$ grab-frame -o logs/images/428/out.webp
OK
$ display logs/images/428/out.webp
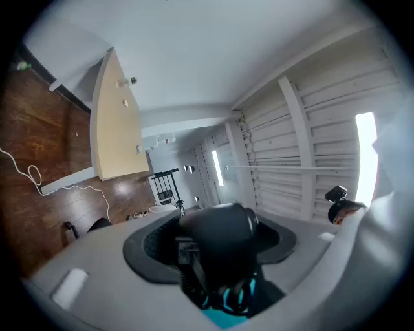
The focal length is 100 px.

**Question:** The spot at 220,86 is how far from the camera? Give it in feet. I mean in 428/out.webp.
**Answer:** Roughly 4.0 feet from the viewpoint.

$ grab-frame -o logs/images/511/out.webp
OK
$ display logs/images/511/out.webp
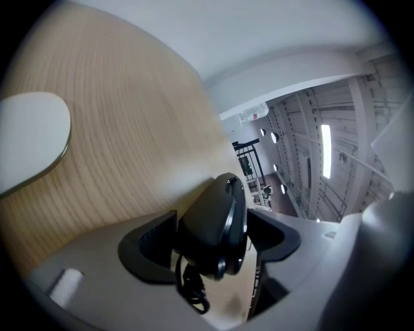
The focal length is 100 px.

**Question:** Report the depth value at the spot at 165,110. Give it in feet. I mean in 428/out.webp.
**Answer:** 5.0 feet from the camera.

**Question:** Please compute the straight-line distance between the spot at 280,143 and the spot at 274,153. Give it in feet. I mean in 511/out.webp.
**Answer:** Estimated: 1.9 feet.

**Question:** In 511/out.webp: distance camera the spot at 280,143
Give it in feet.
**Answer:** Maybe 14.1 feet.

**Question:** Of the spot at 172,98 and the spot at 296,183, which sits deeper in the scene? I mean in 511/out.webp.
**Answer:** It would be the spot at 296,183.

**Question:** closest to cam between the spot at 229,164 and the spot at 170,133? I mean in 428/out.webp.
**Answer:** The spot at 170,133 is closest.

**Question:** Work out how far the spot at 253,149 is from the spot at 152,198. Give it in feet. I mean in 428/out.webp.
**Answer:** approx 12.0 feet

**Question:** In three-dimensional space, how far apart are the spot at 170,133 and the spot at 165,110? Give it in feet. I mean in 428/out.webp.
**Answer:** Around 2.6 feet.

